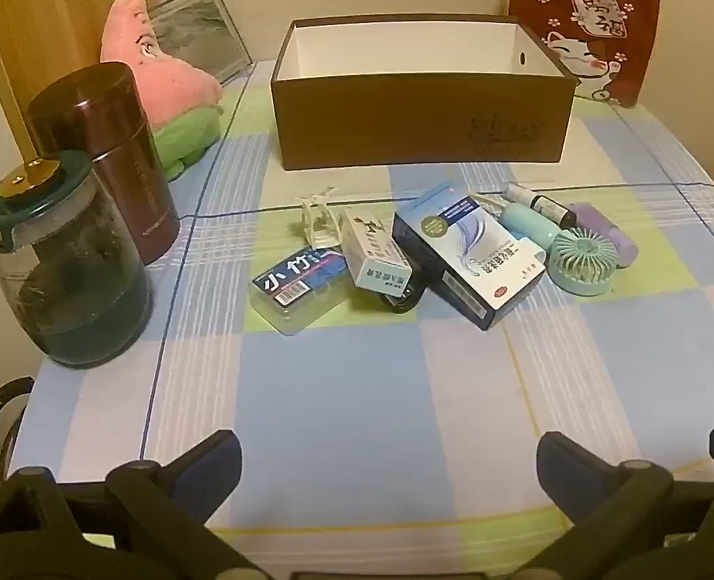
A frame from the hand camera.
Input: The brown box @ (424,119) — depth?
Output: Approx. 54.1 cm.
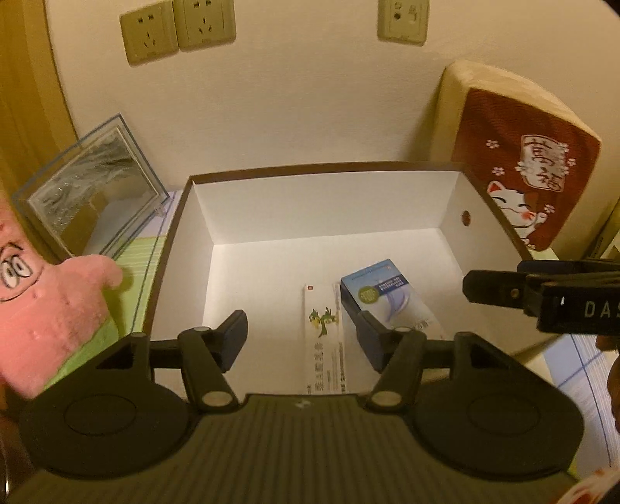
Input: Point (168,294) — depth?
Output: Approx. 22.9 cm.
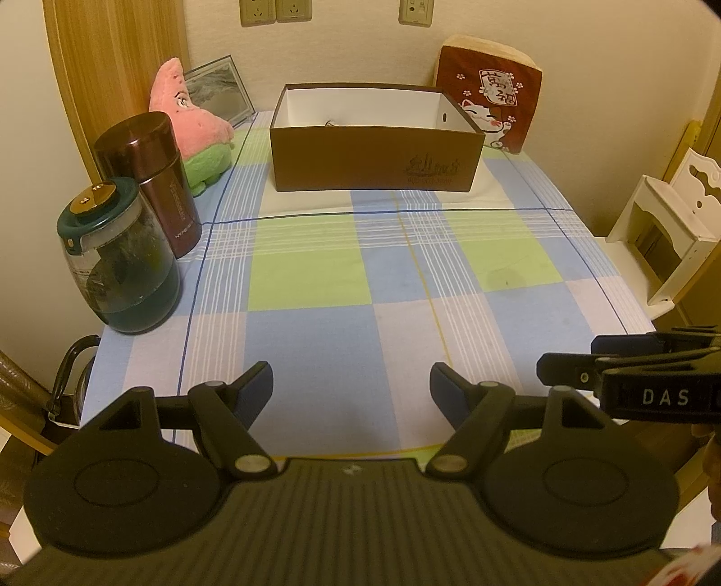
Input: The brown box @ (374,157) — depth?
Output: Approx. 50.0 cm.
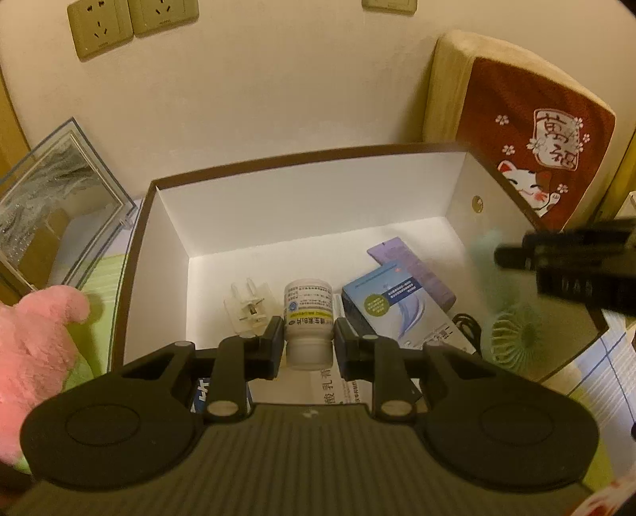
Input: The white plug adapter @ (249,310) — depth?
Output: Approx. 24.4 cm.
